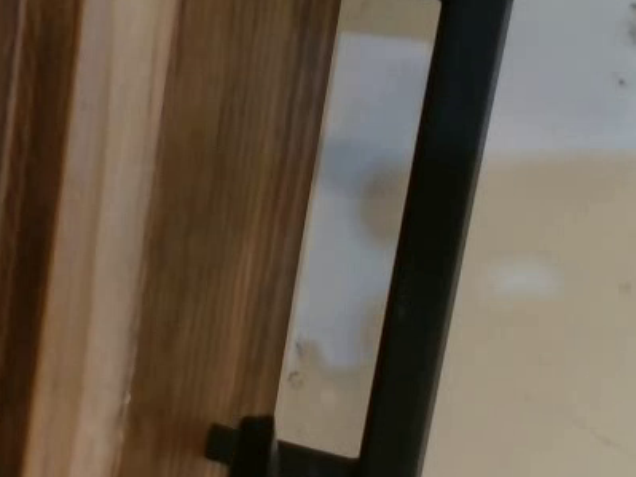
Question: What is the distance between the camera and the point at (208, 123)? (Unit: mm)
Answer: 219 mm

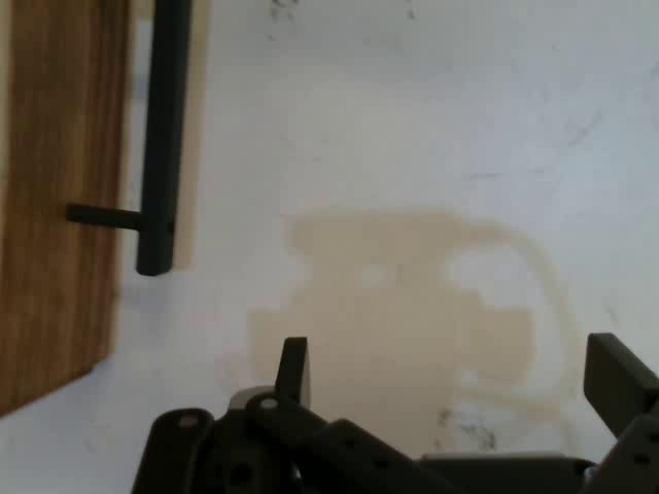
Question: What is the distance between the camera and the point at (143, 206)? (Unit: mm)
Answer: 320 mm

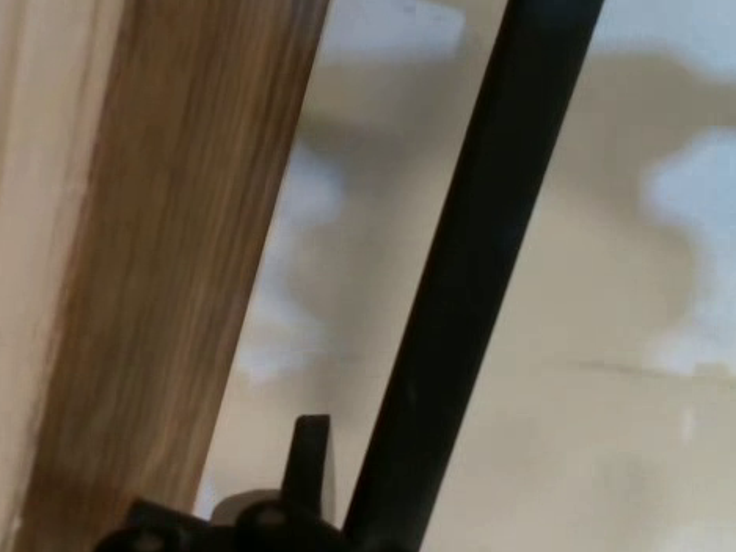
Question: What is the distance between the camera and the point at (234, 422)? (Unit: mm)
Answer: 249 mm

